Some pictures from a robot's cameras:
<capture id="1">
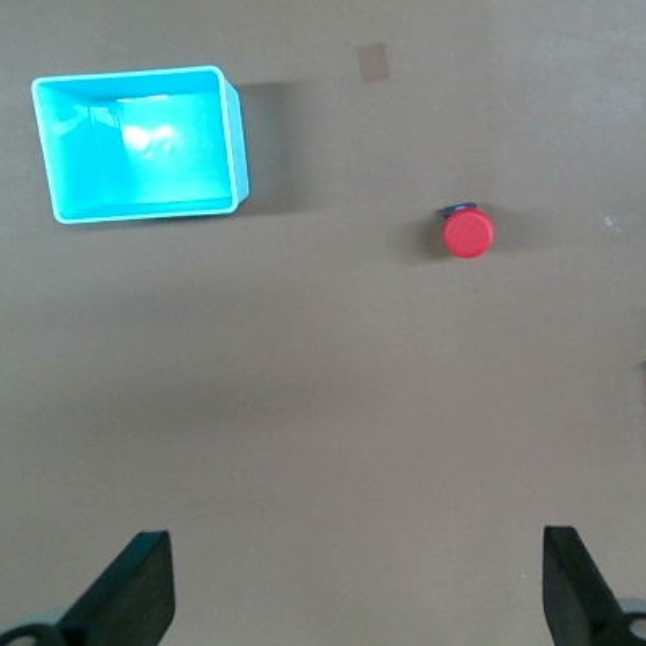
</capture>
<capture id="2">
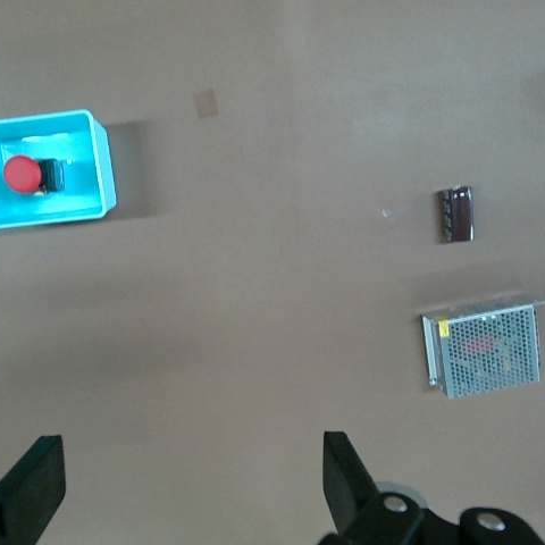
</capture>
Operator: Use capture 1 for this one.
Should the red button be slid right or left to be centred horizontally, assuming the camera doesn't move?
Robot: Left.
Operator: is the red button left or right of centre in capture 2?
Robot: Left.
